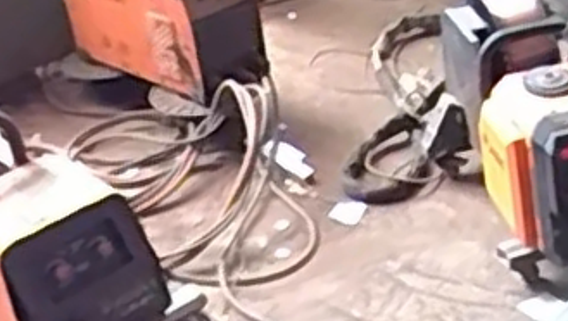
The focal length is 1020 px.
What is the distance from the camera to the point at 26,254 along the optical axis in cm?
163.7

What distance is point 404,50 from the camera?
2696 mm

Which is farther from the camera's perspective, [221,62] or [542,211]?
[221,62]

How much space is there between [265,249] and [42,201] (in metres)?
0.494

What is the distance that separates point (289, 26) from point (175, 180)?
28.35 inches

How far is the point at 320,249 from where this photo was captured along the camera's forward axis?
2.070m

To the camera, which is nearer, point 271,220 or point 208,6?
point 271,220

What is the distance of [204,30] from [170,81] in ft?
0.505

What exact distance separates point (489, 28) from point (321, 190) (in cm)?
51.7

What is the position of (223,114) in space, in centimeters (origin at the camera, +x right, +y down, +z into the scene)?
(-13.1, -10.0, 231.3)

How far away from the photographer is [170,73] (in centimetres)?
241.8

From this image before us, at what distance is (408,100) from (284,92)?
37.1cm

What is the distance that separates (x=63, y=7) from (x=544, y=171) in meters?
1.392

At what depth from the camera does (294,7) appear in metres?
2.935

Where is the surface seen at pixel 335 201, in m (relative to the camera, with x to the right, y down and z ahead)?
(0.110, 0.086, 2.183)

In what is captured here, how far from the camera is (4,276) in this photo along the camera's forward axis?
1634 millimetres

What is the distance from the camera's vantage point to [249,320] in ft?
6.164

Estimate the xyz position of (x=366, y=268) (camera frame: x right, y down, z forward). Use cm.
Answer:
(16.2, 21.2, 200.3)

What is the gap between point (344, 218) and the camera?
2.149 m

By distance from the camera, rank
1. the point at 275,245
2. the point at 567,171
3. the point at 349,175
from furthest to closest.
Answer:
the point at 349,175 > the point at 275,245 > the point at 567,171

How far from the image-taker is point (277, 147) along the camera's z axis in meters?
2.284

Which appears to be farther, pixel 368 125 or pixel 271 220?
pixel 368 125

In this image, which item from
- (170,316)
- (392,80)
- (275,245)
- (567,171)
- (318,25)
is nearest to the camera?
(567,171)
